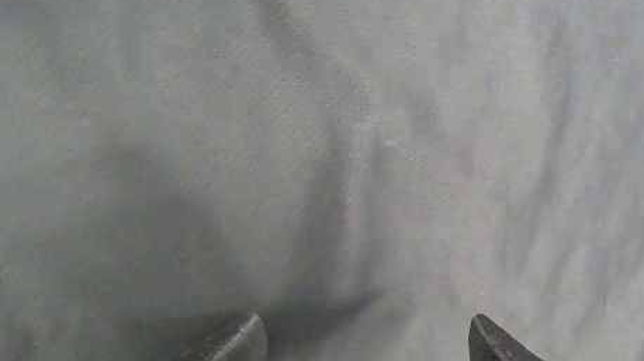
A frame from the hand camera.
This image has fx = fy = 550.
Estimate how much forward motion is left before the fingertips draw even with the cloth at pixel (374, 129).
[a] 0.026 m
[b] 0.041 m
[b] 0.041 m
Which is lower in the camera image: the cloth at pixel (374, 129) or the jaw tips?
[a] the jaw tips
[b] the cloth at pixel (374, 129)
[a] the jaw tips
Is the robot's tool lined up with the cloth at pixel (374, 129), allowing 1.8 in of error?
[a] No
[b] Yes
[b] Yes
